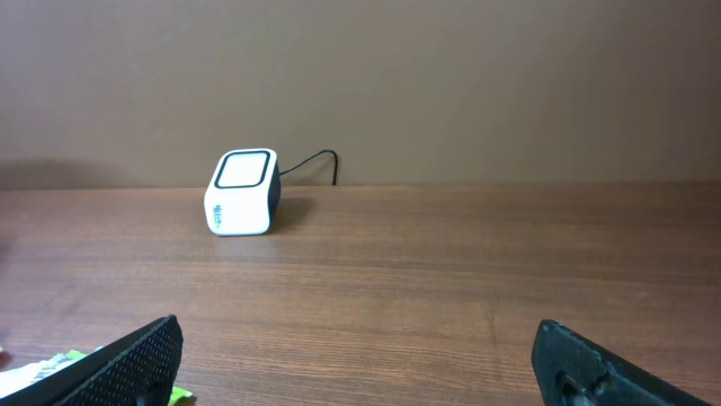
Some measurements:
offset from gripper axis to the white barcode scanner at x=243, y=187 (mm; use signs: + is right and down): (-156, 117)
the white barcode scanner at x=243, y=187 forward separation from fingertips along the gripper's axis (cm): 39
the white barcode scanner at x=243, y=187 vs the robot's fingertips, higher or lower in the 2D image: higher
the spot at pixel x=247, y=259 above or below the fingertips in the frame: above
